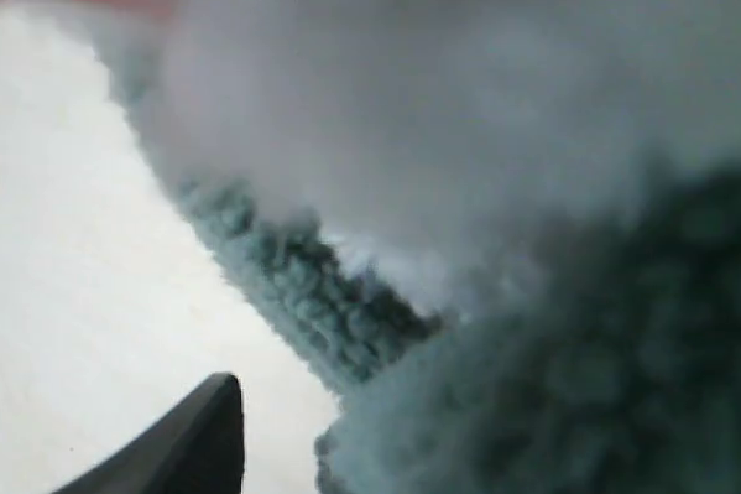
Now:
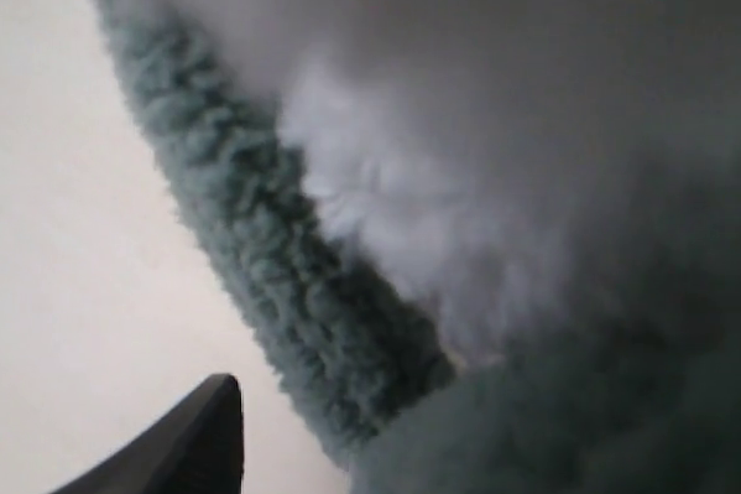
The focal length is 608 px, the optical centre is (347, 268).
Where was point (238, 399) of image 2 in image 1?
on the gripper
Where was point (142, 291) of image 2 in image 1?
[205, 344]
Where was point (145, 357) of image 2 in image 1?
hidden
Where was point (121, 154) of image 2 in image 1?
[167, 225]
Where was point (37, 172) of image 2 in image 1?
[96, 254]
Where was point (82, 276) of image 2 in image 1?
[150, 340]
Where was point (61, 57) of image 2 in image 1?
[100, 149]
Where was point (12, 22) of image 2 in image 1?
[52, 125]
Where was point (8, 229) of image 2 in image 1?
[78, 309]
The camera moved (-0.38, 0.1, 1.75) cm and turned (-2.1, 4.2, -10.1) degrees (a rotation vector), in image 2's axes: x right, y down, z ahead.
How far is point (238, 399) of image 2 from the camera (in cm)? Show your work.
In image 1: it moves with the camera, so can't triangulate
Depth by eye ≈ 10.7 cm
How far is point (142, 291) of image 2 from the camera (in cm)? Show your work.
In image 1: (205, 344)
Lens distortion: small
Without the rotation = (205, 344) rotated by (2.1, -4.2, 10.1) degrees = (148, 292)
Disparity in x = 148 - 142 = 6 px, too small to triangulate
Depth by eye ≈ 21.1 cm
